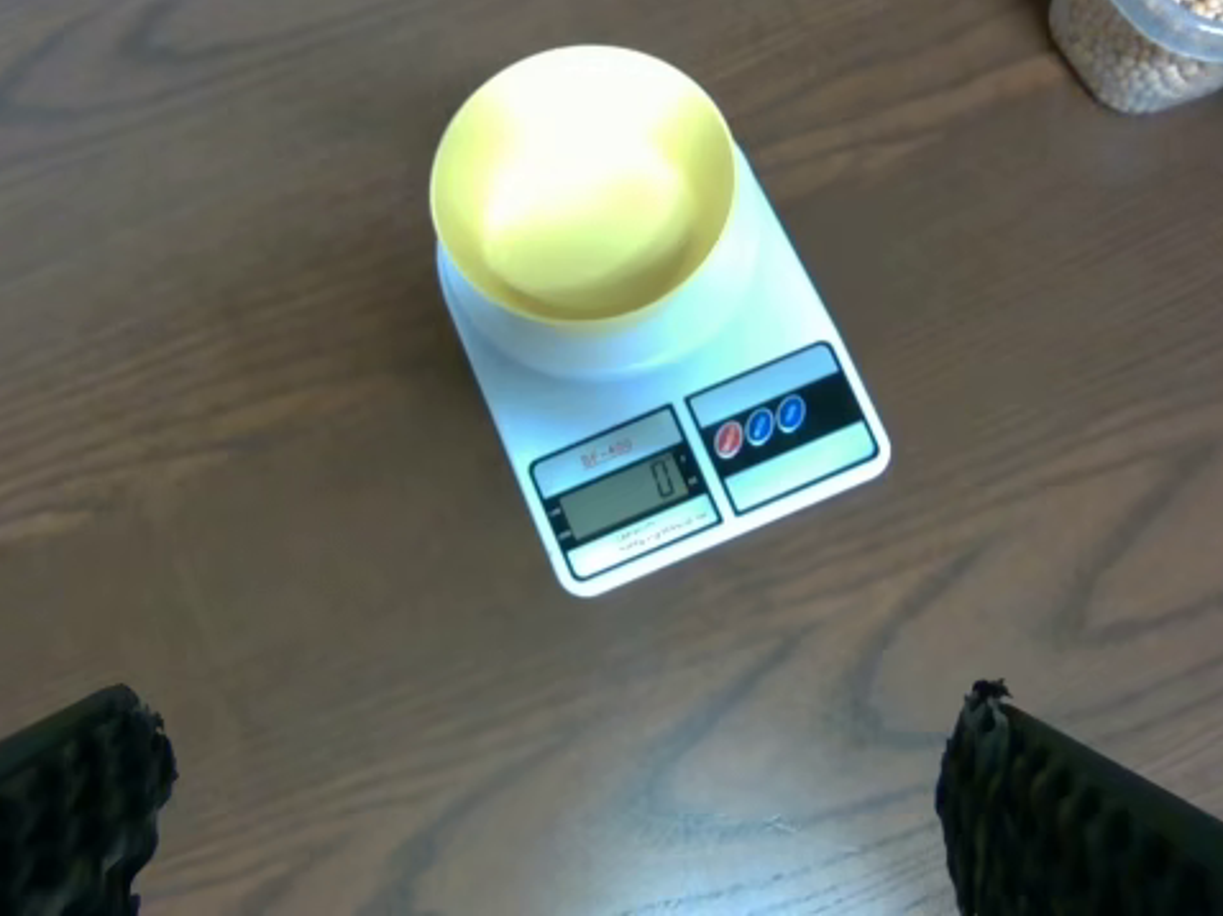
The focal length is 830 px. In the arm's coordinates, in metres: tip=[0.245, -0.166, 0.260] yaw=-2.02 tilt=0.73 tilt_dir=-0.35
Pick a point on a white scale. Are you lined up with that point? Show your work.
White scale: pixel (671, 454)
Going straight down, the gripper lands at: (612, 702)
Gap right in the picture ≈ 0.027 m
Gap up in the picture ≈ 0.102 m
Picture right, in the arm's axes = (cos(yaw), sin(yaw)) = (cos(-2.02), sin(-2.02)) = (-0.434, -0.901)
Picture up, in the arm's axes = (-sin(yaw), cos(yaw)) = (0.901, -0.434)
Move = gap right × picture right + gap up × picture up = 0.027 × (-0.434, -0.901) + 0.102 × (0.901, -0.434) = (0.080, -0.069) m
Goal = tip + move = (0.245, -0.166) + (0.080, -0.069) = (0.325, -0.235) m
Distance to move = √(0.080² + (-0.069)²) = 0.106 m
Lined up (within 0.02 m)? 0.106 ≥ 0.02, so no
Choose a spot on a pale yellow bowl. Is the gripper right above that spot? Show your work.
Pale yellow bowl: pixel (587, 157)
Going straight down, the gripper lands at: (612, 702)
Gap right in the picture ≈ -0.007 m
Gap up in the picture ≈ 0.230 m
Picture right, in the arm's axes = (cos(yaw), sin(yaw)) = (cos(-2.02), sin(-2.02)) = (-0.434, -0.901)
Picture up, in the arm's axes = (-sin(yaw), cos(yaw)) = (0.901, -0.434)
Move = gap right × picture right + gap up × picture up = -0.007 × (-0.434, -0.901) + 0.230 × (0.901, -0.434) = (0.210, -0.094) m
Goal = tip + move = (0.245, -0.166) + (0.210, -0.094) = (0.455, -0.260) m
Distance to move = √(0.210² + (-0.094)²) = 0.230 m
Lined up (within 0.02 m)? 0.230 ≥ 0.02, so no
